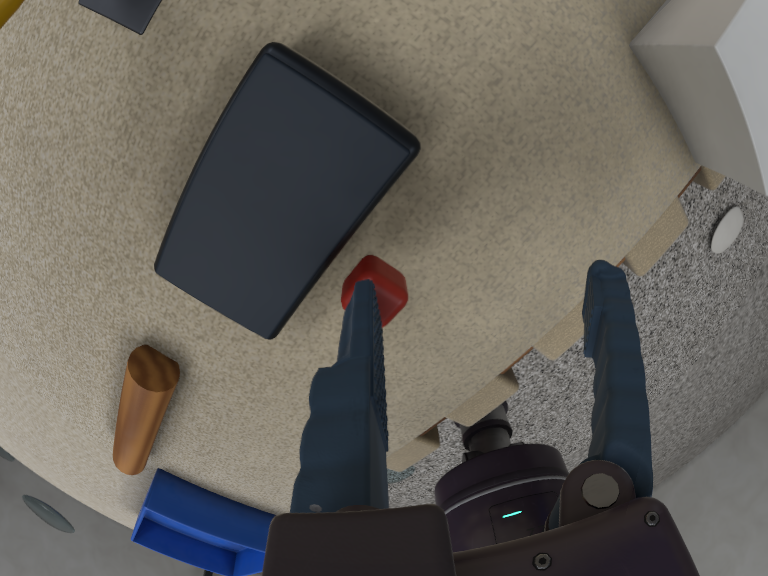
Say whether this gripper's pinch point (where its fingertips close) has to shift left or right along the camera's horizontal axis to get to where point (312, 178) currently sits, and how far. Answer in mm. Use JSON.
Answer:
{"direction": "left", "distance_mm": 36}

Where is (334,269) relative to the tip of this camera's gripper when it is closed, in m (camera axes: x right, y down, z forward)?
(-0.037, -0.025, 0.077)

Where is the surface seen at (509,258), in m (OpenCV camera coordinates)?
(0.105, -0.025, 0.281)

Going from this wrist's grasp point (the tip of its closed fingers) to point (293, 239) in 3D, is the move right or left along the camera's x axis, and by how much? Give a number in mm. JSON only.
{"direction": "left", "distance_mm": 51}

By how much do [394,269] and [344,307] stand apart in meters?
0.04

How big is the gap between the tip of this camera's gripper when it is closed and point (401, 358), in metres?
0.14

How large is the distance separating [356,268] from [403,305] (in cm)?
3.8

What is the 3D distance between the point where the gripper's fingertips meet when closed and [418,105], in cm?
13.7

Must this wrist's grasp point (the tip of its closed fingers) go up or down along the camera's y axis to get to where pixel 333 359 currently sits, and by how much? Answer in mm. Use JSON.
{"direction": "down", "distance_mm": 59}

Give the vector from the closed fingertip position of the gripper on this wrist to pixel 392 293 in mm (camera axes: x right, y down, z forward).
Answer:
(8, -7, 2)

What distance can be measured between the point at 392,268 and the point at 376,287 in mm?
26

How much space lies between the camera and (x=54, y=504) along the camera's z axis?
96.18 inches

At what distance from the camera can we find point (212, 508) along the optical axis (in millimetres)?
477

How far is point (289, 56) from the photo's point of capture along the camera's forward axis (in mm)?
154

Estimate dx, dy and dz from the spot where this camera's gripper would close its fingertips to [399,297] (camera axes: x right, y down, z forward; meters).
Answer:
(0.012, -0.004, 0.004)

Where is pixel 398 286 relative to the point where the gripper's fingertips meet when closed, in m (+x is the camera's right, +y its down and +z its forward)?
(0.012, -0.011, 0.006)

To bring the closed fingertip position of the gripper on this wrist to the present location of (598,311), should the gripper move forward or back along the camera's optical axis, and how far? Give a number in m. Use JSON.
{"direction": "back", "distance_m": 0.064}

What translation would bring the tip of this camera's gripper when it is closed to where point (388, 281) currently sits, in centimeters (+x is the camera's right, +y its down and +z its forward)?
(0.6, -1.4, 0.3)

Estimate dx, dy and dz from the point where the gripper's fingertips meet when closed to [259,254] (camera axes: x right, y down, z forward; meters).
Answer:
(-0.074, -0.031, 0.005)

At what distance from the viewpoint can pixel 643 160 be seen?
0.767ft
